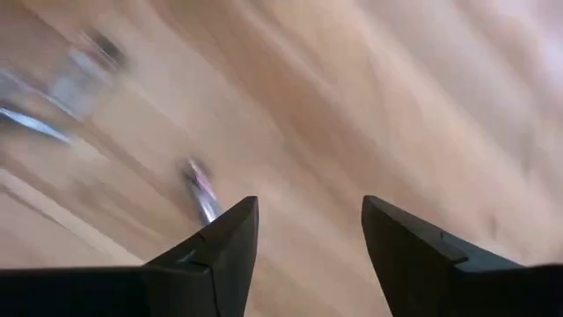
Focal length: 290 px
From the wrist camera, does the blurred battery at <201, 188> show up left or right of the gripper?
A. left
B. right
A.
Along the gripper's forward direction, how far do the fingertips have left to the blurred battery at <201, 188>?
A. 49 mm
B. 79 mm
B.
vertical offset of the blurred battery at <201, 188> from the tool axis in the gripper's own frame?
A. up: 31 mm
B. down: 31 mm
B.
